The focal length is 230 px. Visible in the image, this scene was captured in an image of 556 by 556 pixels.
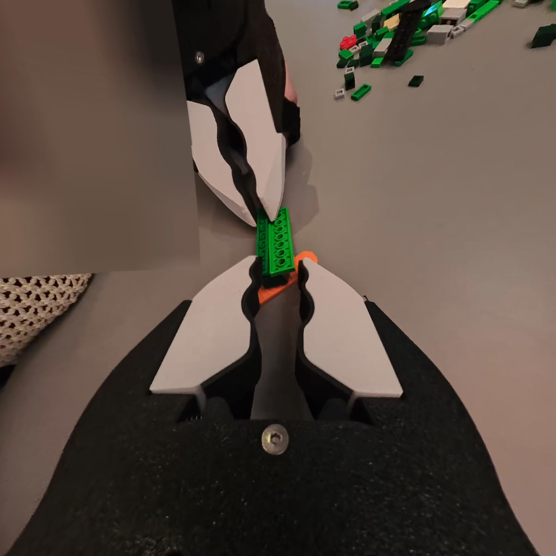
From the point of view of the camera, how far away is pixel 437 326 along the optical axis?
0.12 m

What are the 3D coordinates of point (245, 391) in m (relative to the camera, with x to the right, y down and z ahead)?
(-0.011, 0.037, 0.076)

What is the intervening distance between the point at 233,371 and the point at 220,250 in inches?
5.41

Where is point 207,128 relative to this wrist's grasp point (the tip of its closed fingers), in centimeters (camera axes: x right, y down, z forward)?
(-4.7, -8.9, 1.0)

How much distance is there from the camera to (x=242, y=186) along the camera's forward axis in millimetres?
168

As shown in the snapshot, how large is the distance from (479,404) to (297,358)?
98 mm

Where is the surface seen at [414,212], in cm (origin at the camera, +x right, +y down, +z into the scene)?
(8.8, -4.2, 15.0)

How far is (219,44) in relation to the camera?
5.29 inches

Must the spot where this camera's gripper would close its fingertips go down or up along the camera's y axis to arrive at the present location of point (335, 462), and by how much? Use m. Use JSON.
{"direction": "down", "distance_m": 0.046}

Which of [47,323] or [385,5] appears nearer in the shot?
[47,323]

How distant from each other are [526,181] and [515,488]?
0.506ft

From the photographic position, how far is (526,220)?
0.13m

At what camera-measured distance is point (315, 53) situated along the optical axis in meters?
0.25

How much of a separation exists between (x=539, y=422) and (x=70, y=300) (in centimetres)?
32.7

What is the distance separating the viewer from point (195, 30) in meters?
0.14

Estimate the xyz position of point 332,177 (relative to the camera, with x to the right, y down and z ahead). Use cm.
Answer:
(4.2, -7.8, 18.2)

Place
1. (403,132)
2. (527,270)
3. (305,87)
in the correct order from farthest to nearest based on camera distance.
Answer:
1. (305,87)
2. (403,132)
3. (527,270)

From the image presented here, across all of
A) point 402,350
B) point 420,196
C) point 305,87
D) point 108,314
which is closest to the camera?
point 402,350

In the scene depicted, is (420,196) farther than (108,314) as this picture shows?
No

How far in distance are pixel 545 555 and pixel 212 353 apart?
0.14 meters

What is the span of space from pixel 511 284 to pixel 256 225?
15.3 centimetres

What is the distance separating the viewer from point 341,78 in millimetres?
219

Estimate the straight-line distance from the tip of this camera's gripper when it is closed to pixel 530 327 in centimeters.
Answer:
12.8

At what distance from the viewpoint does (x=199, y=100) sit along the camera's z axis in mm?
159

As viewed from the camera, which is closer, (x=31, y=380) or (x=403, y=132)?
(x=403, y=132)

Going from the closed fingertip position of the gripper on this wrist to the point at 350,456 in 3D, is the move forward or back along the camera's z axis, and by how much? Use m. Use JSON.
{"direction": "back", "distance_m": 0.096}

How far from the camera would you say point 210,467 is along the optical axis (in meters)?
0.04
